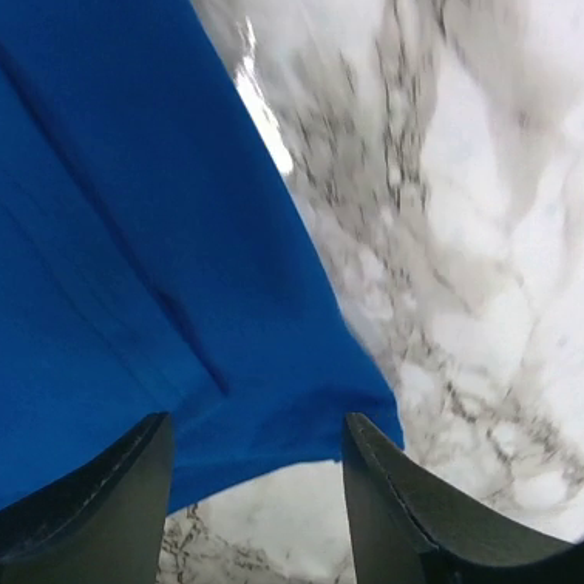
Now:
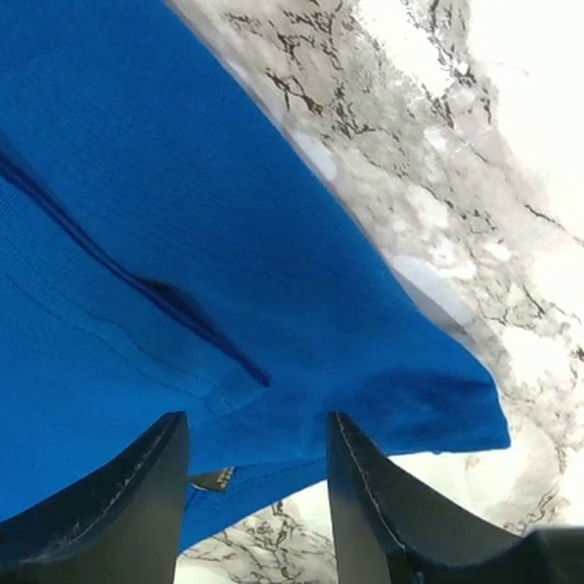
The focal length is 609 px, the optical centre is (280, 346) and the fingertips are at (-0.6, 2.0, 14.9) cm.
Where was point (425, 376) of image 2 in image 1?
[350, 392]
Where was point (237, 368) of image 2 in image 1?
[210, 374]
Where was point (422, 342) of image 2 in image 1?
[352, 365]
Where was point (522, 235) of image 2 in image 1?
[428, 294]
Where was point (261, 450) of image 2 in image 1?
[207, 451]
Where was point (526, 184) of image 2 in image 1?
[436, 258]
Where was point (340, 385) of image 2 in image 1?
[284, 396]
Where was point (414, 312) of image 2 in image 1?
[350, 341]
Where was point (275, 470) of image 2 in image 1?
[205, 472]
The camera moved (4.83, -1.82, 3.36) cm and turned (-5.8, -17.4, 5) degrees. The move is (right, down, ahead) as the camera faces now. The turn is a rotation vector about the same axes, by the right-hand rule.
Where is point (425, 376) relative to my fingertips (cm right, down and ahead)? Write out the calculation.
Match in image 1: (350, 392)
Lens distortion: small
Without the rotation = (350, 392) rotated by (5.8, 17.4, -5) degrees = (552, 316)
Shift in x = 552 − 425 = 127 px
Pixels from centre = 552 − 280 = 272 px
Depth = (focal length × move right − pixels from centre × move ahead) ÷ shift = (609 × 4.83 − 272 × 3.36) ÷ 127 = (2941.47 − 913.92) ÷ 127 = 2027.55 ÷ 127 = 16.0 cm
Right of the camera = (x − centre x) × depth ÷ focal length = (425 − 280) × 16.0 ÷ 609 = 3.8 cm
Down from the camera = (y − centre y) × depth ÷ focal length = (376 − 346) × 16.0 ÷ 609 = 0.8 cm
Offset = (right, down, depth) − fingertips = (3.8, 0.8, 16.0) − (-0.6, 2.0, 14.9) = (4.4, -1.2, 1.1) cm
Between the fingers? no
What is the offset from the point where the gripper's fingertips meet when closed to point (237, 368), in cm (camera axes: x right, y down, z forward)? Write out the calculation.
Match in image 1: (210, 374)
Lens distortion: small
Without the rotation = (210, 374) rotated by (5.8, 17.4, -5) degrees = (397, 310)
Shift in x = 397 − 237 = 160 px
Pixels from centre = 397 − 280 = 117 px
Depth = (focal length × move right − pixels from centre × move ahead) ÷ shift = (609 × 4.83 − 117 × 3.36) ÷ 160 = (2941.47 − 393.12) ÷ 160 = 2548.35 ÷ 160 = 15.9 cm
Right of the camera = (x − centre x) × depth ÷ focal length = (237 − 280) × 15.9 ÷ 609 = -1.1 cm
Down from the camera = (y − centre y) × depth ÷ focal length = (368 − 346) × 15.9 ÷ 609 = 0.6 cm
Offset = (right, down, depth) − fingertips = (-1.1, 0.6, 15.9) − (-0.6, 2.0, 14.9) = (-0.5, -1.4, 1.0) cm
Between the fingers? no
